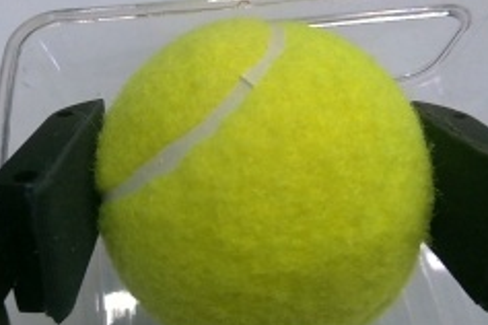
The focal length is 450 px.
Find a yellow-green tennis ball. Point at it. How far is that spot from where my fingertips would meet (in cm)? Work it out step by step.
Where the fingertips would meet: at (246, 151), depth ≈ 10.8 cm
Yellow-green tennis ball: at (264, 184), depth ≈ 7.2 cm
Ahead = object depth - fingertip depth = 7.2 - 10.8 = -3.6 cm
Right of the fingertips ≈ 0.1 cm
Down from the fingertips ≈ 0.7 cm
Straight-line distance = √(ahead² + right² + down²) = √((-3.6)² + 0.1² + 0.7²) = 3.7 cm
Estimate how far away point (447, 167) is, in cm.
9.2
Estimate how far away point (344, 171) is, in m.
0.07
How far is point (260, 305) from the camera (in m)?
0.08
